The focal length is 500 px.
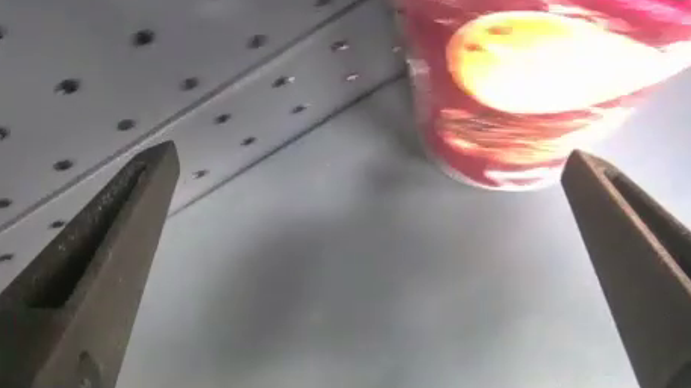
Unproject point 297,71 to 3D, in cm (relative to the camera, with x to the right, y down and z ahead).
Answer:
(-1.8, -4.7, 18.7)

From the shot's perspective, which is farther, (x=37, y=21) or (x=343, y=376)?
(x=343, y=376)

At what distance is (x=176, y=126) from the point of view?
0.176 m

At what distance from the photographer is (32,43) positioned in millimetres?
126

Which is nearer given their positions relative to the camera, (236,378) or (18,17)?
(18,17)

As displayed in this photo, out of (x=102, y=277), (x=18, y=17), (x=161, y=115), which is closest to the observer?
(x=102, y=277)

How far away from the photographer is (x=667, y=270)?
3.37 inches

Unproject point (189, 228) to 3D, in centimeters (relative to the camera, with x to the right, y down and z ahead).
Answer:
(-7.1, 1.6, 22.2)

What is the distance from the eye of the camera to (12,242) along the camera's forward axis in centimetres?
18.8

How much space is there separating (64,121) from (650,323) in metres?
0.164

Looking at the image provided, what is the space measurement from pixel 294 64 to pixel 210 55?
0.113 feet

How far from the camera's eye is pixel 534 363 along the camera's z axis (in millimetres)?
179

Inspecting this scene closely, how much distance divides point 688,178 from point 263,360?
0.177 m

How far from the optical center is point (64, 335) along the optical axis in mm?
71

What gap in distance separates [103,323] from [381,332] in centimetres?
12.6

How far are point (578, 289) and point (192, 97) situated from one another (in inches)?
6.12

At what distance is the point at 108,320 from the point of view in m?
0.086

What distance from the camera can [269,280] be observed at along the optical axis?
20.8cm

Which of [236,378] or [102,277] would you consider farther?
[236,378]

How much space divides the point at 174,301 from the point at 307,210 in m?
0.071

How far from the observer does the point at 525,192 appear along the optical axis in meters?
0.195

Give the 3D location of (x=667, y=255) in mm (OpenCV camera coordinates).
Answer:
(57, 11, 87)

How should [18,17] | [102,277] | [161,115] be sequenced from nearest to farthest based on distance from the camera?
1. [102,277]
2. [18,17]
3. [161,115]
